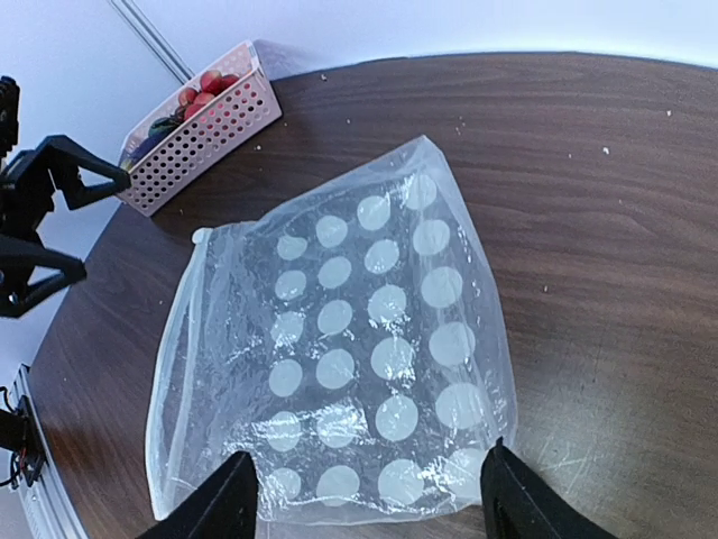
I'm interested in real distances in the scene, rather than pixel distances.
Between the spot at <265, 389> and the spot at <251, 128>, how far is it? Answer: 14.5 in
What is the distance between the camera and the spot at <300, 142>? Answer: 17.3 in
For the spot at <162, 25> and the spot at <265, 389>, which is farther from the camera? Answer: the spot at <162, 25>
